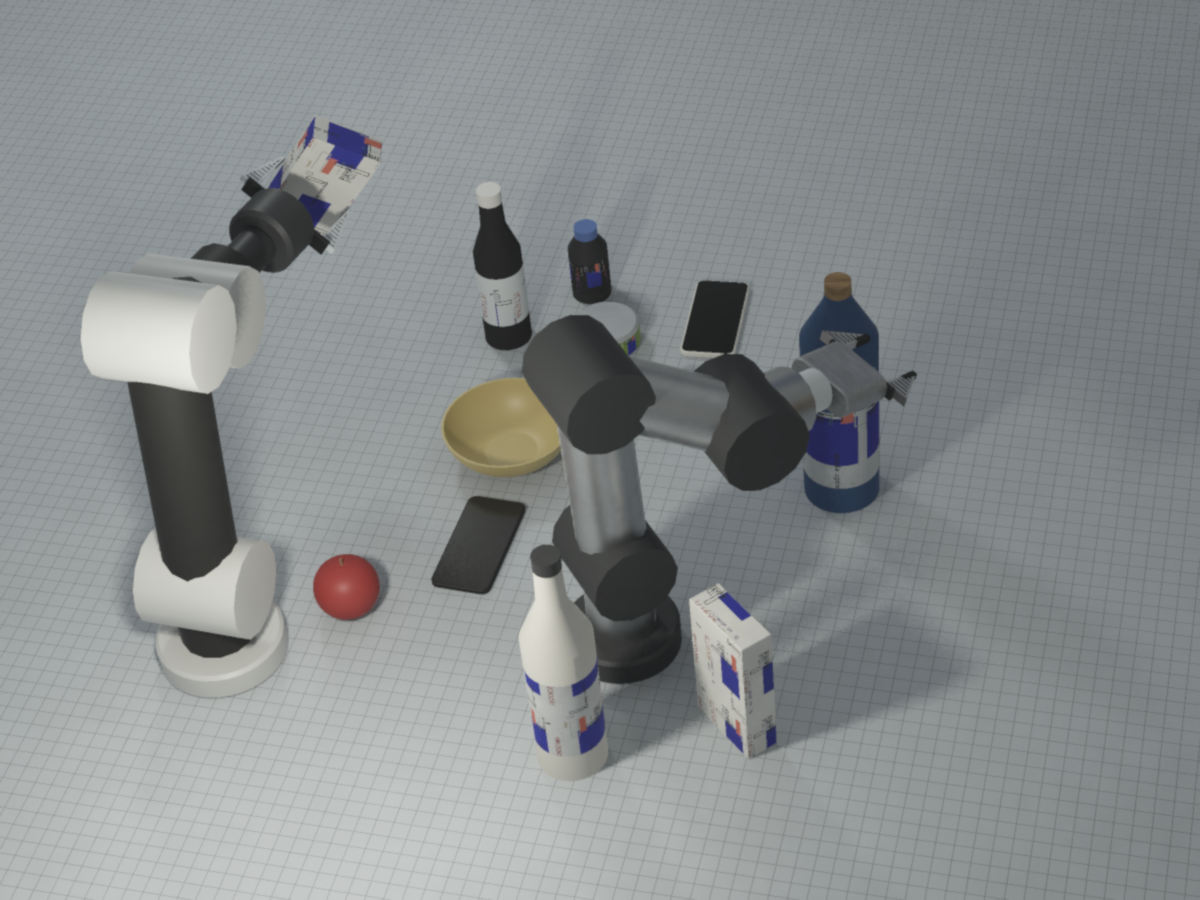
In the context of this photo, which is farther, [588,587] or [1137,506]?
[1137,506]

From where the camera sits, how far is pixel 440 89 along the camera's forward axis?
3.535 metres

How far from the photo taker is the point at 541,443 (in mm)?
2962

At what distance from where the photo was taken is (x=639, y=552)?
2560 mm

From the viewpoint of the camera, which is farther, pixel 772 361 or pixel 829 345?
pixel 772 361

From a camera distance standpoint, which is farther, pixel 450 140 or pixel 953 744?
pixel 450 140

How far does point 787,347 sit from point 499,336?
1.185ft

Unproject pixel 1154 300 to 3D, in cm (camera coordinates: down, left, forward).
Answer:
(-18.7, -69.3, 306.9)

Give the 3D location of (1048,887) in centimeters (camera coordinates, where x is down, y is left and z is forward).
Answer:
(43.4, -44.4, 243.5)

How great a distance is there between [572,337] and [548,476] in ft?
1.678

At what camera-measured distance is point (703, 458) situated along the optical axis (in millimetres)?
2927

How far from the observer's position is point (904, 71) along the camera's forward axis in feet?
11.397

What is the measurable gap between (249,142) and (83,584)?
2.835 ft

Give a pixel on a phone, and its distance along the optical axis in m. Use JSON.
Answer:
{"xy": [478, 545], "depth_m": 2.839}

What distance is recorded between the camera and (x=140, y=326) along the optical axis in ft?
7.991

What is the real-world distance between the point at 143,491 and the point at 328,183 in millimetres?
458

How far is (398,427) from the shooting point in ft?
9.880

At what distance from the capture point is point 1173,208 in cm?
320.0
